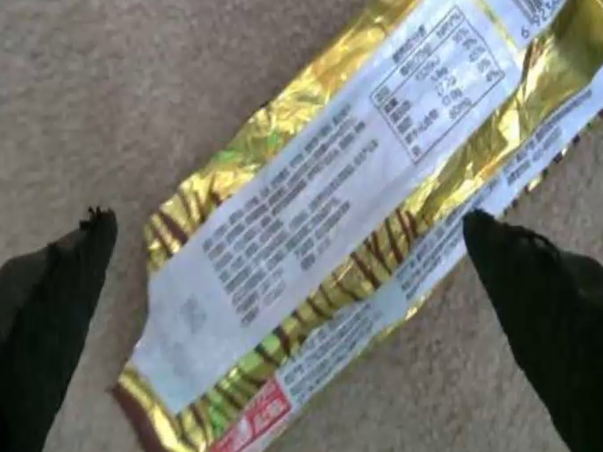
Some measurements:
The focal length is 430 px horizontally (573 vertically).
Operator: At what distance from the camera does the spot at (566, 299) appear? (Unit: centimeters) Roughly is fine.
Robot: Looks like 9 cm.
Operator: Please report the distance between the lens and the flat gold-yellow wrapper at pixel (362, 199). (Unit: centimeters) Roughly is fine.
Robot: Close to 14 cm.
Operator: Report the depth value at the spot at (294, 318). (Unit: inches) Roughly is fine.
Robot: Somewhere near 6 in.
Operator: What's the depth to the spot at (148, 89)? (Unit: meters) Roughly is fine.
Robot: Close to 0.15 m.
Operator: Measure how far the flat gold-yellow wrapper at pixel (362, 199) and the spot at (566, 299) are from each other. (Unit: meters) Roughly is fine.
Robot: approx 0.06 m
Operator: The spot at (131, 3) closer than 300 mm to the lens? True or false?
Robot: true
